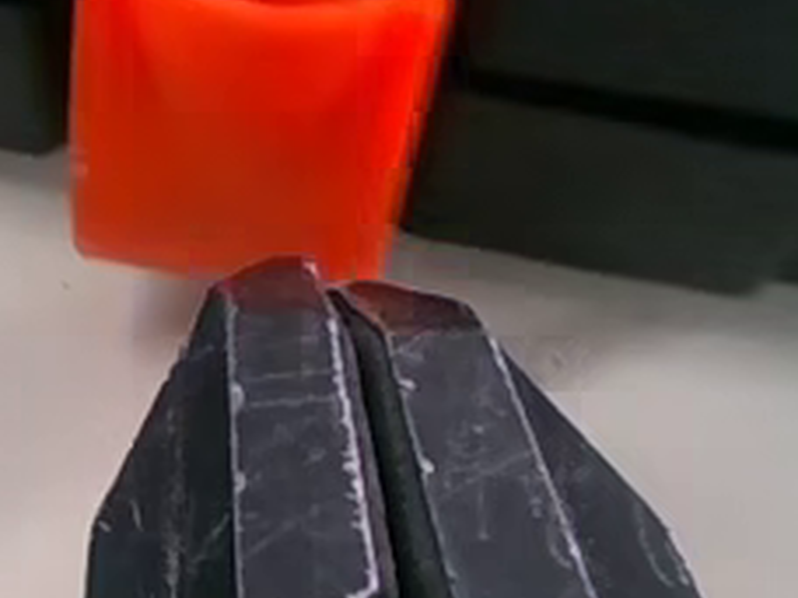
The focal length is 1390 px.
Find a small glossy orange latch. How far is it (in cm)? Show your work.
Location: (257, 43)
Edge pixels: (76, 53), (423, 123)
Span in pixels = sqrt((423 - 76)^2 + (123 - 53)^2) = 354 px
Real span ≈ 2.7 cm
Distance from the camera = focal length * real span / span in pixels = 1390 * 2.7 / 354 = 10.6 cm
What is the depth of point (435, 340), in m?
0.078
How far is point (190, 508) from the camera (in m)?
0.068
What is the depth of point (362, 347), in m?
0.081
